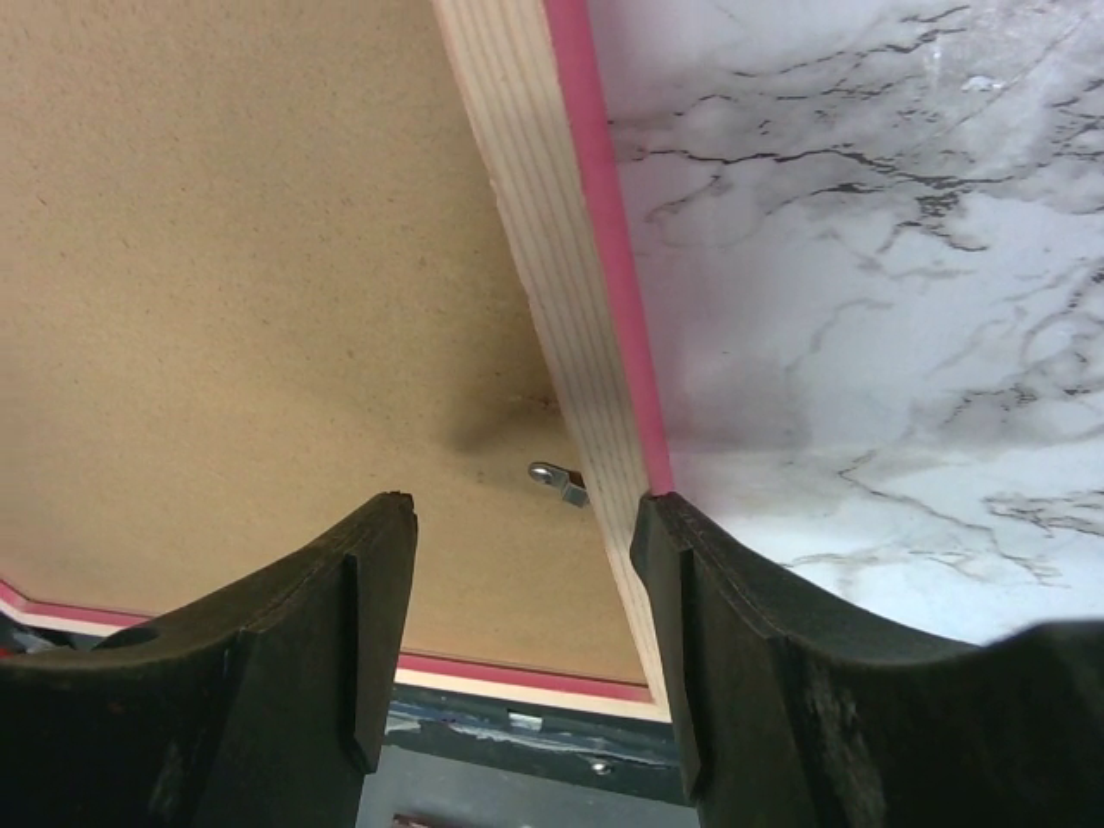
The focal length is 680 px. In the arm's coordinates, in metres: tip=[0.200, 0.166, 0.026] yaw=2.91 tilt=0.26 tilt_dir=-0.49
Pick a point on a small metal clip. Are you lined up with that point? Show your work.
Small metal clip: pixel (561, 478)
Where the gripper would land: (547, 454)
Error right in the picture ≈ 0.003 m
Error up in the picture ≈ -0.009 m
Picture right, in the arm's axes = (cos(yaw), sin(yaw)) = (cos(2.91), sin(2.91)) = (-0.973, 0.230)
Picture up, in the arm's axes = (-sin(yaw), cos(yaw)) = (-0.230, -0.973)
Move = error right * picture right + error up * picture up = 0.003 * (-0.973, 0.230) + (-0.009) * (-0.230, -0.973) = (-0.001, 0.009) m
Target = tip + move = (0.200, 0.166) + (-0.001, 0.009) = (0.199, 0.175) m
Length of the move = sqrt((-0.001)^2 + 0.009^2) = 0.009 m
Lined up (within 0.02 m)? 0.009 < 0.02, so yes
